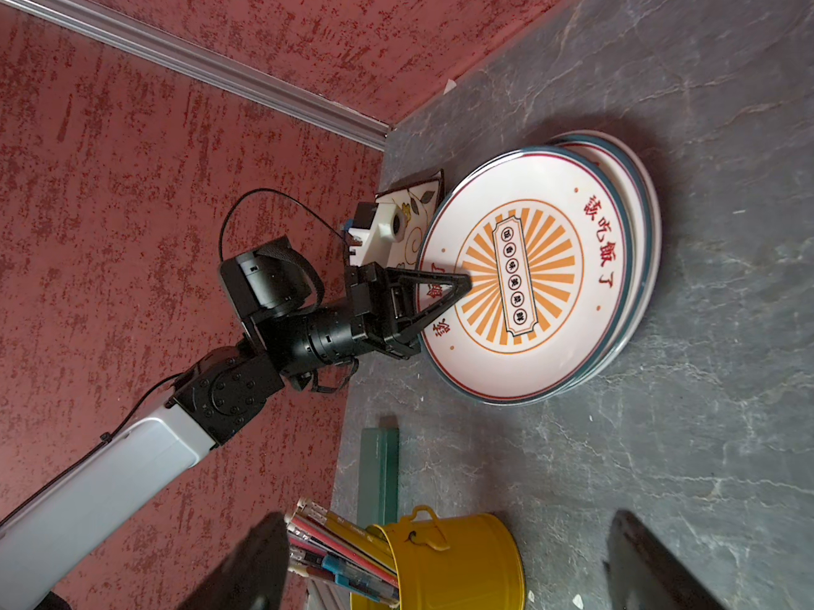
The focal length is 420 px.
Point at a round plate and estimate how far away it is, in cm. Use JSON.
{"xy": [528, 228], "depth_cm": 36.3}
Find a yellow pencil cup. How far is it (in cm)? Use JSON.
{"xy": [458, 562], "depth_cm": 31.7}
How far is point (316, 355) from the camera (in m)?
0.39
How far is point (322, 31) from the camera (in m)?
0.54
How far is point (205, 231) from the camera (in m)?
0.66
